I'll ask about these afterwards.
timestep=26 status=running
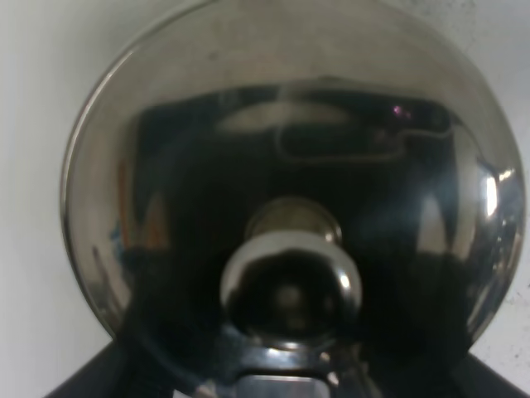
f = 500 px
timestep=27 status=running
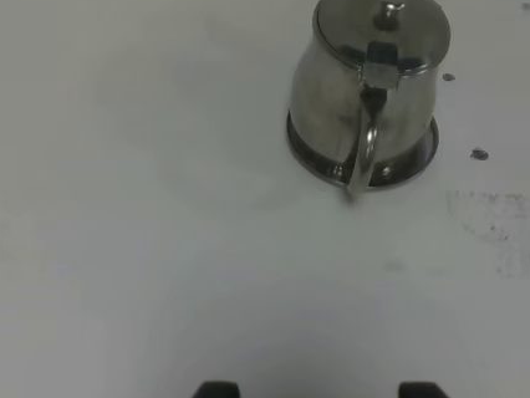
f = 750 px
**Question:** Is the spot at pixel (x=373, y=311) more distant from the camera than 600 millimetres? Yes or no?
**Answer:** no

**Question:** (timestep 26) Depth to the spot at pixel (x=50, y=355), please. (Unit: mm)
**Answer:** 177 millimetres

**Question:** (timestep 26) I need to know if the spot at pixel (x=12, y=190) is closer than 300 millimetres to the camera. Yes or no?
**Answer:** yes

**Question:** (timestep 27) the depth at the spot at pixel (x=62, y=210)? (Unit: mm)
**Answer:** 344 millimetres

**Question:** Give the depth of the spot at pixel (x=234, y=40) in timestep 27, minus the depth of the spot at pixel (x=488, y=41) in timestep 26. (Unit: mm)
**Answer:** 273 millimetres

